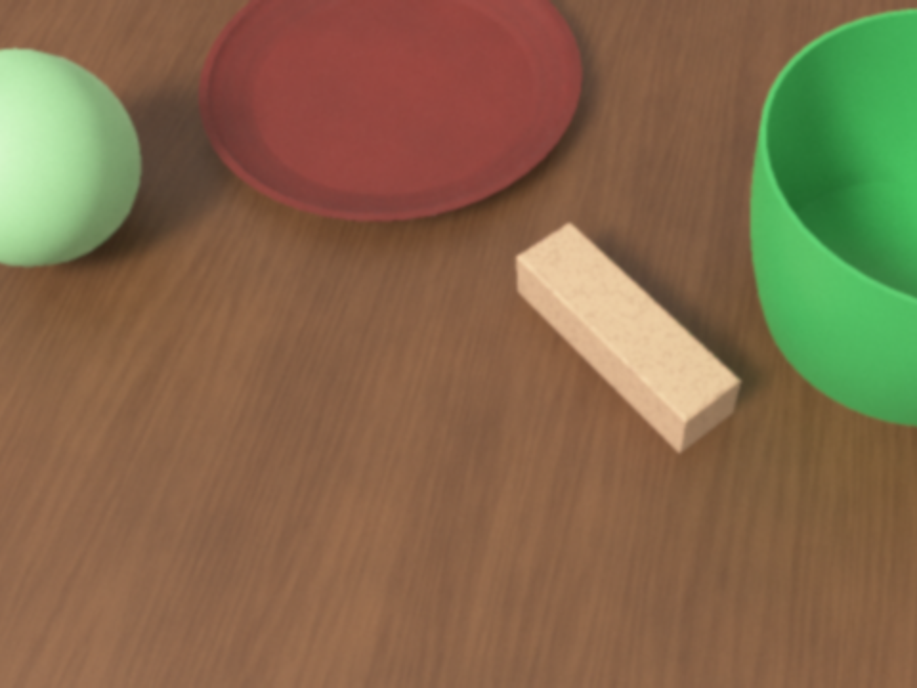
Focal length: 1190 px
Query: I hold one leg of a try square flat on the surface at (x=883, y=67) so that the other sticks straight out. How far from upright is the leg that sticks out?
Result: about 86°
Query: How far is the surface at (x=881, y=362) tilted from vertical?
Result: about 6°
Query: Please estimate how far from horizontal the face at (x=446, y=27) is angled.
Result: about 0°
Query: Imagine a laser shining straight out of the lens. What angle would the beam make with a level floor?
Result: about 56°
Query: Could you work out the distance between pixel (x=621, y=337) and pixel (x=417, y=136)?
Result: about 0.12 meters
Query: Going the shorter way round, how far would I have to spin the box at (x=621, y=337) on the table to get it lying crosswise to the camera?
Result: about 53°
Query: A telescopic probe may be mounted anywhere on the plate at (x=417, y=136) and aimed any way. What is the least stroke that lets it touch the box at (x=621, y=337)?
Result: about 0.03 meters
